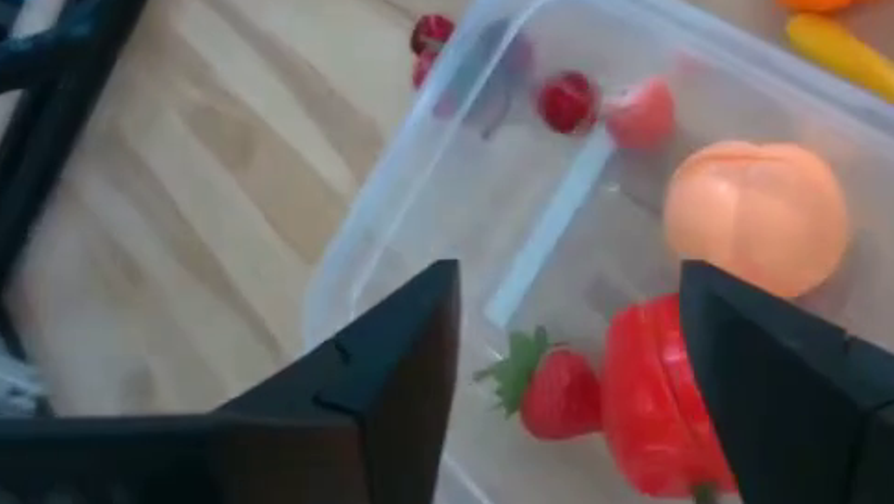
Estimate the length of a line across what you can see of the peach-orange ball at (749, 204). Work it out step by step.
True size ≈ 5.4 cm
Endpoints: (671, 174), (851, 244)
Size in the image = √((851 - 671)² + (244 - 174)²) = 193 px
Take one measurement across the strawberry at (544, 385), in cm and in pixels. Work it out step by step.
True size ≈ 4.1 cm
Endpoints: (510, 356), (595, 430)
Size in the image = √((595 - 510)² + (430 - 356)²) = 113 px
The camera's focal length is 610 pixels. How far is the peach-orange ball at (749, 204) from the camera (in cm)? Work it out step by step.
Distance from the camera = focal length · true size / size in the image = 610 · 5.4 / 193 = 17.1 cm
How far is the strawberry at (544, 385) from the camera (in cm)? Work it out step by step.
Distance from the camera = focal length · true size / size in the image = 610 · 4.1 / 113 = 22.1 cm
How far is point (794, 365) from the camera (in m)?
0.072
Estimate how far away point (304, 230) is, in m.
0.328
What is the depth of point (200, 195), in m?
0.379
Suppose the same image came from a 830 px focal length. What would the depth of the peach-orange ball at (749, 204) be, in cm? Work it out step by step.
Distance from the camera = focal length · true size / size in the image = 830 · 5.4 / 193 = 23.2 cm
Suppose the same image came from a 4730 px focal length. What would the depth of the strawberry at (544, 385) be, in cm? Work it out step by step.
Distance from the camera = focal length · true size / size in the image = 4730 · 4.1 / 113 = 171.6 cm
